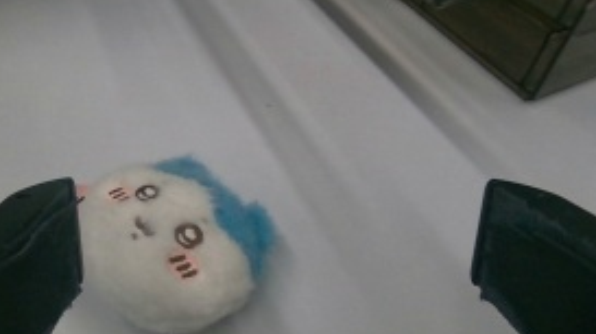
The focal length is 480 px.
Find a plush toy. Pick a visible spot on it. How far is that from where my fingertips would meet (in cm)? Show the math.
Where the fingertips would meet: pixel (272, 197), depth ≈ 11.2 cm
Plush toy: pixel (175, 241), depth ≈ 14.0 cm
Ahead = object depth − fingertip depth = 14.0 − 11.2 = 2.8 cm
Right of the fingertips ≈ -2.6 cm
Down from the fingertips ≈ 1.5 cm
Distance = √(ahead² + right² + down²) = √(2.8² + (-2.6)² + 1.5²) = 4.1 cm
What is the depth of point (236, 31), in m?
0.259
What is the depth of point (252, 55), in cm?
24.5
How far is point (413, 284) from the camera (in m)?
0.162
